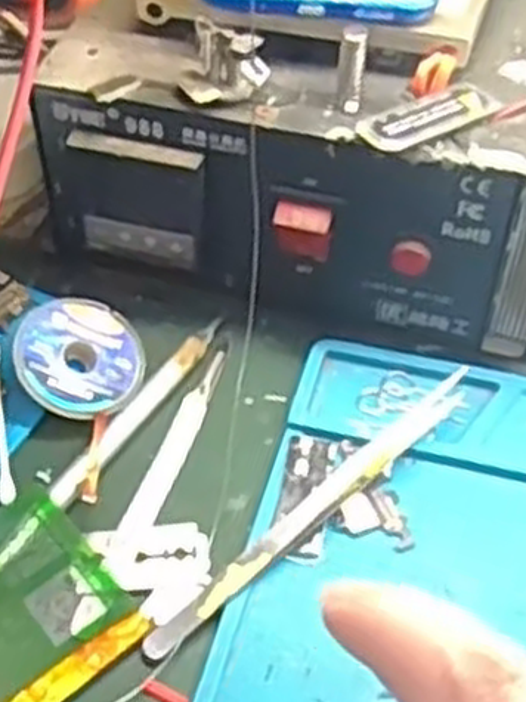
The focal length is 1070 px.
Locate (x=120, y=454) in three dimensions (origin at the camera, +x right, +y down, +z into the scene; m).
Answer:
(-0.048, 0.035, 0.356)

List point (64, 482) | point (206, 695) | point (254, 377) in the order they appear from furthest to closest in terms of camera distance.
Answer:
1. point (254, 377)
2. point (64, 482)
3. point (206, 695)

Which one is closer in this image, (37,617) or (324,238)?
(37,617)

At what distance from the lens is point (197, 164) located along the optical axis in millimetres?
352

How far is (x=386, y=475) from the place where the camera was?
0.35m

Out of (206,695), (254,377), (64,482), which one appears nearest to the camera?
(206,695)

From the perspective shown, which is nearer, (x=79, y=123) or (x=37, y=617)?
(x=37, y=617)

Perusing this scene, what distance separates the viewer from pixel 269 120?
13.41 inches

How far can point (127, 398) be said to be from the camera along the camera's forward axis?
1.209 ft

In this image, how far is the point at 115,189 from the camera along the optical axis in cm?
37.4

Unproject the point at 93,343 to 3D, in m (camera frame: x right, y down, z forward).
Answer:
(-0.060, -0.003, 0.377)

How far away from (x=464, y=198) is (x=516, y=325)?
0.06 meters

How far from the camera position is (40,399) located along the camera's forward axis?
36.2 cm

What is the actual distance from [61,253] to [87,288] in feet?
0.06

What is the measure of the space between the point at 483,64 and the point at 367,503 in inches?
5.74

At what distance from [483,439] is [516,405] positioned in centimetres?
1.9

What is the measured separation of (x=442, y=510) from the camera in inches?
13.51

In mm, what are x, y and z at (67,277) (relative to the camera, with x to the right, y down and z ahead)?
(-76, -29, 412)

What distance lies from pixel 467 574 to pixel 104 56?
8.07 inches

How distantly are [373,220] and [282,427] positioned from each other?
0.07 meters

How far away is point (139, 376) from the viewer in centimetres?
37.6

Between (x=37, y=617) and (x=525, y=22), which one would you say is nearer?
(x=37, y=617)

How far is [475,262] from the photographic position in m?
0.35
